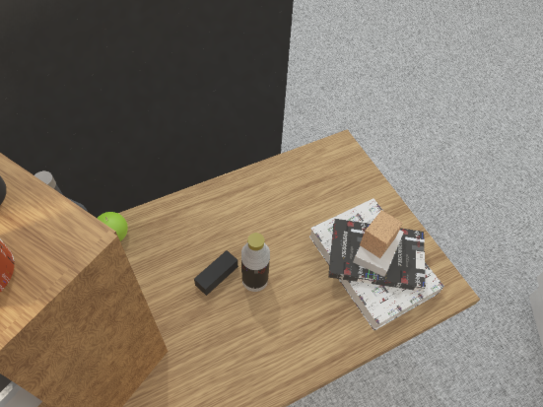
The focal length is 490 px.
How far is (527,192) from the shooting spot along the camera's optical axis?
7.115 ft

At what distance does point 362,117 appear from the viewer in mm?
2390

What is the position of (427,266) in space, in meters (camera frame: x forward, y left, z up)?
(0.994, -0.318, -0.129)

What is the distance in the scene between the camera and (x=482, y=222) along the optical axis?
206.9cm

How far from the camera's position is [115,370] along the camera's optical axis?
2.467ft

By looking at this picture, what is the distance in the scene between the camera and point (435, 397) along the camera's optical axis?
1654mm

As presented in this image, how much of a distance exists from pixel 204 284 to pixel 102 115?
596mm

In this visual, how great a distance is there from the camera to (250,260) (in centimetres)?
89.0

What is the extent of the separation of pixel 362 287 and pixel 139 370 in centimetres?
44.0

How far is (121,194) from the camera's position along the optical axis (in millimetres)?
1563

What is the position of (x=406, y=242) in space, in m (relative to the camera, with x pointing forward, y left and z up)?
(1.001, -0.278, -0.081)

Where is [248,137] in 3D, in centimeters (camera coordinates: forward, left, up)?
(164.0, 7.5, 22.0)

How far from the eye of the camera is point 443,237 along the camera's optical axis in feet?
6.628

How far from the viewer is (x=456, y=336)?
5.837 ft
